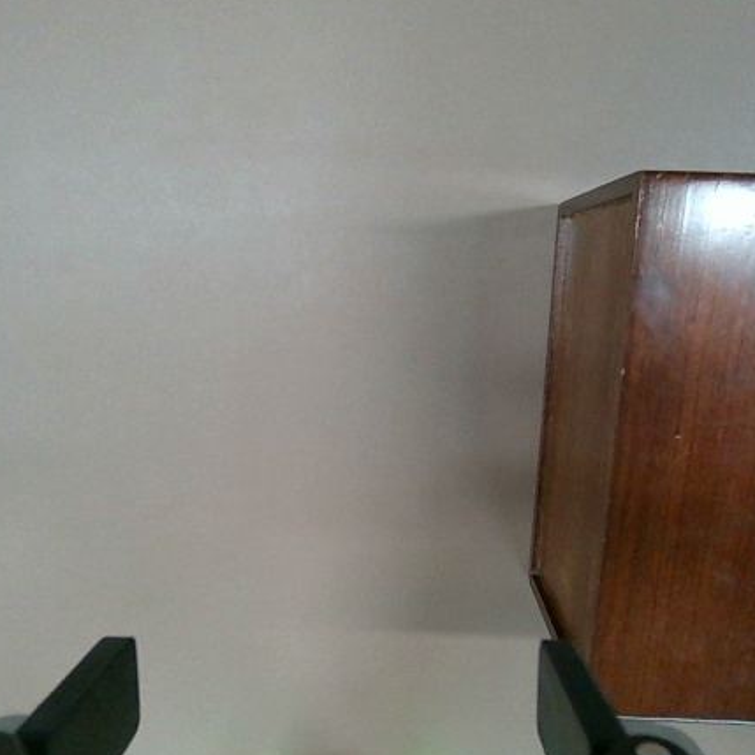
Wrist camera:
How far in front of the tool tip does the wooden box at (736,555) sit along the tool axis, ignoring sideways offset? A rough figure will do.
Approx. 10 in.
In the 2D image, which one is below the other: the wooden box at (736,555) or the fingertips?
The fingertips.
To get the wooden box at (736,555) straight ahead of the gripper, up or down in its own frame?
Down.
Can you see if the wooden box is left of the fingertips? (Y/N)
N
